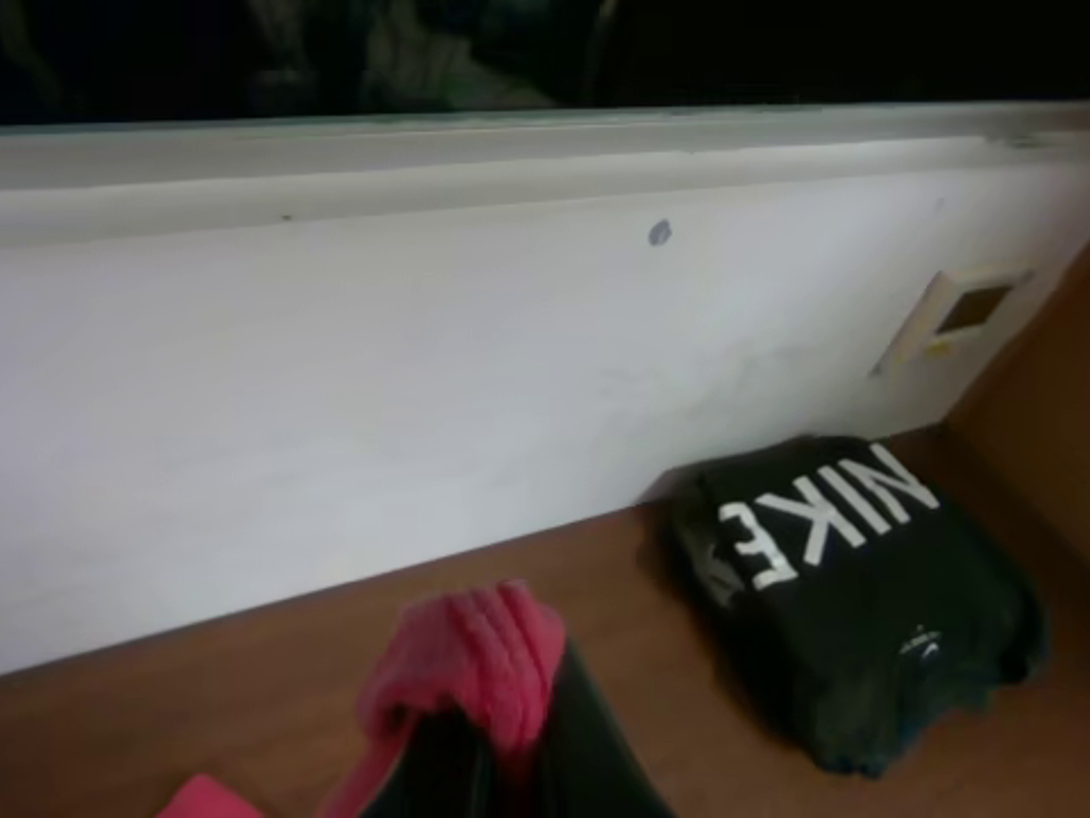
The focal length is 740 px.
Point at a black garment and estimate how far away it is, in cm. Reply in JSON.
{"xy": [873, 605], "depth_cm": 62.0}
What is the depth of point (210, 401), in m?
0.43
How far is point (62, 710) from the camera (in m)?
0.53
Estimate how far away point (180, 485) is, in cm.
46.9
